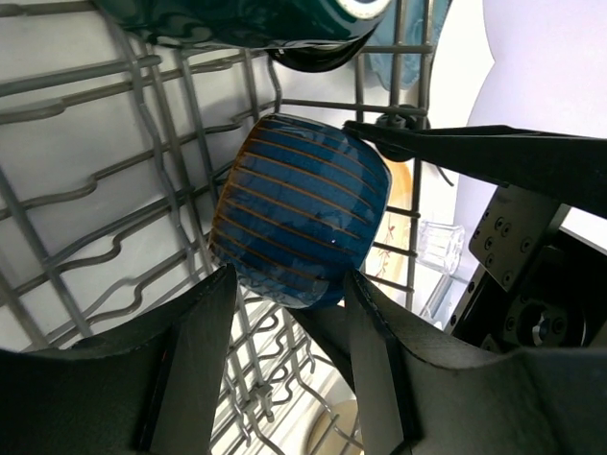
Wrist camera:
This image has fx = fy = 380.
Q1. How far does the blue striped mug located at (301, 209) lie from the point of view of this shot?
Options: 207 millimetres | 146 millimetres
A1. 146 millimetres

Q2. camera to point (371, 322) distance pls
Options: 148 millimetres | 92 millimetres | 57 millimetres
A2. 92 millimetres

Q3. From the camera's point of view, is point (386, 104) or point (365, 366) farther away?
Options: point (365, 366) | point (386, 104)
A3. point (386, 104)

